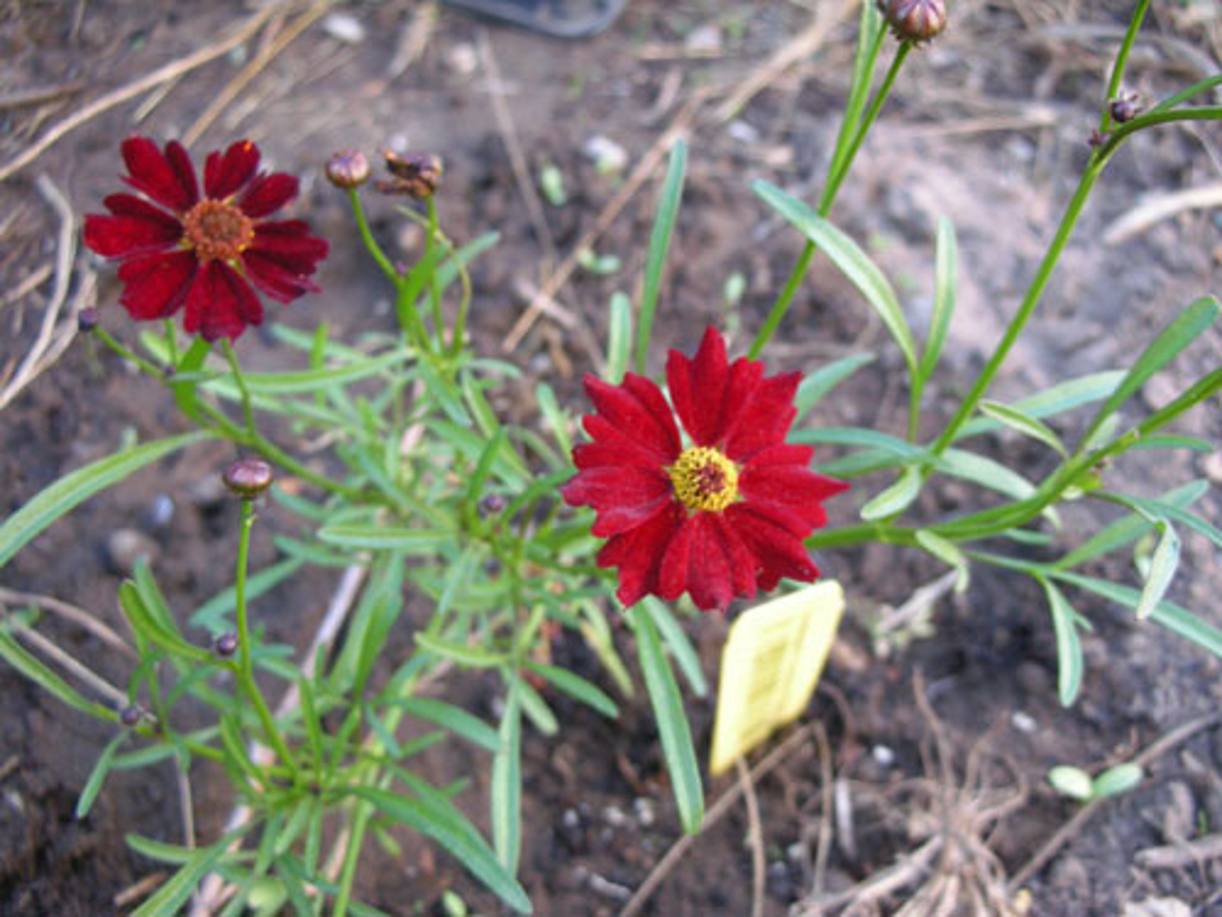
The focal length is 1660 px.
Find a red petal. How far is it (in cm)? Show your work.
Position in the image: (700, 387)
Edge pixels: (697, 443), (705, 331)
Size in pixels = √((705 − 697)² + (443 − 331)²) = 112 px
Real size ≈ 1.7 cm
Distance from the camera = focal length × real size ÷ size in pixels = 1660 × 1.7 ÷ 112 = 25.2 cm
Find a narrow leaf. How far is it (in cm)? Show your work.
Position in the image: (670, 720)
Edge pixels: (639, 605), (697, 830)
Size in pixels = √((697 − 639)² + (830 − 605)²) = 232 px
Real size ≈ 4.0 cm
Distance from the camera = focal length × real size ÷ size in pixels = 1660 × 4.0 ÷ 232 = 28.6 cm
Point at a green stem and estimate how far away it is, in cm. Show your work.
Position in the image: (829, 199)
Edge pixels: (753, 358), (905, 42)
Size in pixels = √((905 − 753)² + (358 − 42)²) = 351 px
Real size ≈ 5.7 cm
Distance from the camera = focal length × real size ÷ size in pixels = 1660 × 5.7 ÷ 351 = 27.0 cm
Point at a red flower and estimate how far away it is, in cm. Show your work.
Position in the image: (700, 482)
Edge pixels: (643, 377), (753, 595)
Size in pixels = √((753 − 643)² + (595 − 377)²) = 244 px
Real size ≈ 3.7 cm
Distance from the camera = focal length × real size ÷ size in pixels = 1660 × 3.7 ÷ 244 = 25.2 cm
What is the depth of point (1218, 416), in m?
0.376
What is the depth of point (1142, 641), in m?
0.343
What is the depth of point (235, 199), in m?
0.288
